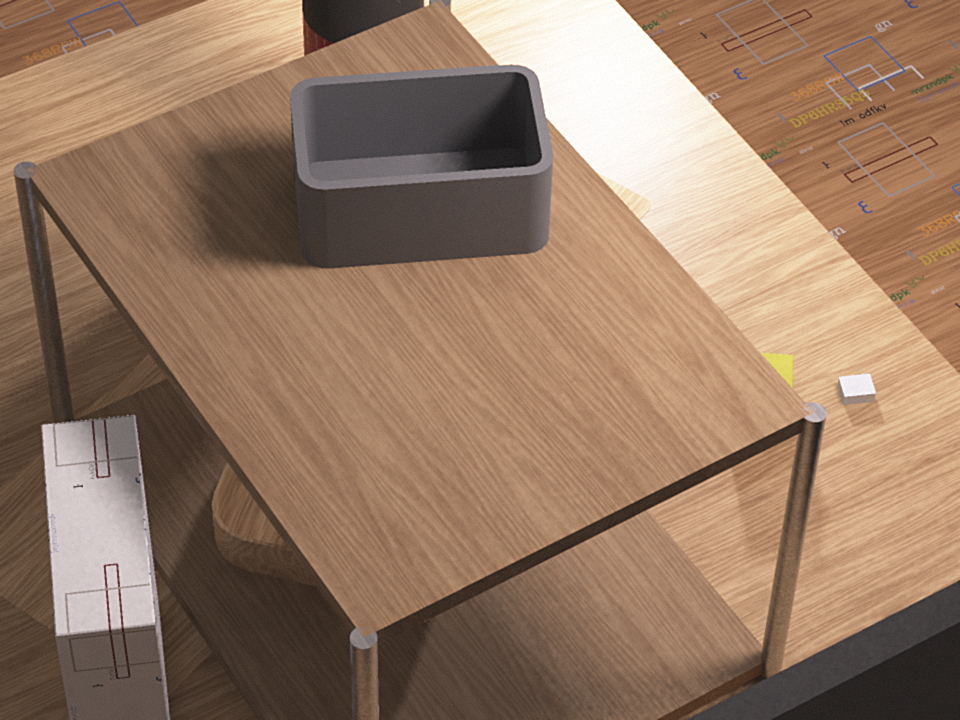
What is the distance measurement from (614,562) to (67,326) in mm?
443

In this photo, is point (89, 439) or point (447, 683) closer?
point (89, 439)

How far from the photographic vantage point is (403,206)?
5.337 feet

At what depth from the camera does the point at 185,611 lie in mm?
1815

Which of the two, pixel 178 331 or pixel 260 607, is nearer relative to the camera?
pixel 178 331

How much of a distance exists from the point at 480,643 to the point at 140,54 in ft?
2.060

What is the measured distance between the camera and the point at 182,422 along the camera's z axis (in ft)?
6.245

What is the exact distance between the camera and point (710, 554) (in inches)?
73.04

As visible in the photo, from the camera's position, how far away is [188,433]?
6.225ft

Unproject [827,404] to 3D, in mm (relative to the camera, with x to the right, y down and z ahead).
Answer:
(246, 31, 1943)

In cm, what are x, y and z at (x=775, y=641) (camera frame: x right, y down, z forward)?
(18.9, 18.0, 175.7)

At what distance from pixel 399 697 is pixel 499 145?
0.358m

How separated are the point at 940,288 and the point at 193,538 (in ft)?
4.237

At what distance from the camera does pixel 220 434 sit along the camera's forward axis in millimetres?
1575

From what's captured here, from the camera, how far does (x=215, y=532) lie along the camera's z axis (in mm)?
1823

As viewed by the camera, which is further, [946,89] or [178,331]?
[946,89]

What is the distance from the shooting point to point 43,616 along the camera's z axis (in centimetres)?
181.2
